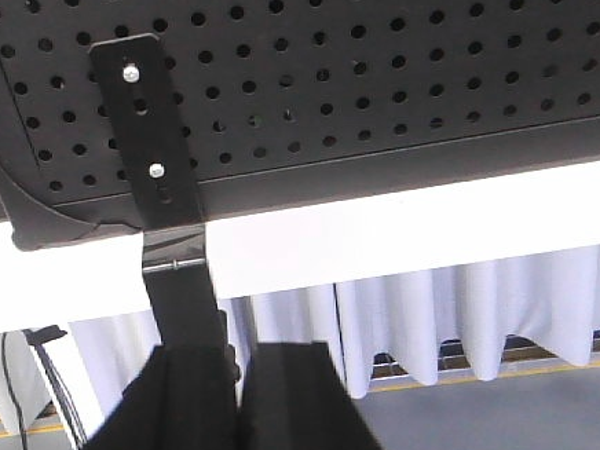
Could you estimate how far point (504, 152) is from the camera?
Somewhere near 32.9 centimeters.

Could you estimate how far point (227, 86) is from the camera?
Somewhere near 29.4 centimeters.

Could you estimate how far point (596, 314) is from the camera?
Somewhere near 133.6 centimeters.

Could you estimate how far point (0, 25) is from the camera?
Somewhere near 26.8 centimeters.

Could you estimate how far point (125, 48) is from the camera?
Somewhere near 27.7 centimeters.

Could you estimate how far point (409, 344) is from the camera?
Somewhere near 129.9 centimeters.

